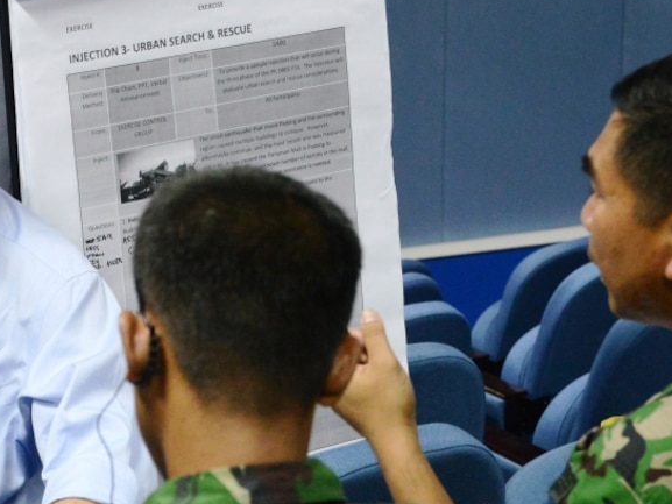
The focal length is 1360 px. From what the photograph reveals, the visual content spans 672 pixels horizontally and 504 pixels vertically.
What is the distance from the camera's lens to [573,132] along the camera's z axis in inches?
233

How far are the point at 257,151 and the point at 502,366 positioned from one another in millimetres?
1914

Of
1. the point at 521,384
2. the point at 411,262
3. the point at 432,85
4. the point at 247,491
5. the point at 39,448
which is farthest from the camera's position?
the point at 432,85

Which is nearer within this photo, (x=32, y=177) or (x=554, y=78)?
(x=32, y=177)

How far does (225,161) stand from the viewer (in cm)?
225

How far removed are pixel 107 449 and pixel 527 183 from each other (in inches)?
172

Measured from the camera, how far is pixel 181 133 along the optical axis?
7.19 feet

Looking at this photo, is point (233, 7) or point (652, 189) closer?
point (652, 189)

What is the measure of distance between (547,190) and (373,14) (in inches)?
150

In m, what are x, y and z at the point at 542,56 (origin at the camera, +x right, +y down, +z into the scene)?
(0.88, -0.84, 5.90)

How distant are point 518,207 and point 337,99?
154 inches

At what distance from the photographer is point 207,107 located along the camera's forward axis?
221cm

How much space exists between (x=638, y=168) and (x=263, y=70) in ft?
2.91

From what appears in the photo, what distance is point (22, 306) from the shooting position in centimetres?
206

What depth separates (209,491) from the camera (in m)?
1.16

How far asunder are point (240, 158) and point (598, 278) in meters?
1.12

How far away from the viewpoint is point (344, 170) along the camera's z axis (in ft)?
7.80

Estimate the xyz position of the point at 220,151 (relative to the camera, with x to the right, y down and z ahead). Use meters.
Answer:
(-0.19, -0.16, 2.23)

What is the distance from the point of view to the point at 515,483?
2.31 metres

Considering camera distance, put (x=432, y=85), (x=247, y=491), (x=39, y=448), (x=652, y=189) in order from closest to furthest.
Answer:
(x=247, y=491) < (x=652, y=189) < (x=39, y=448) < (x=432, y=85)

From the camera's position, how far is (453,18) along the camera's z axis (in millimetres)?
6115

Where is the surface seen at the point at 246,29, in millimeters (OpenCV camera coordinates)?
(-147, -364, 2235)
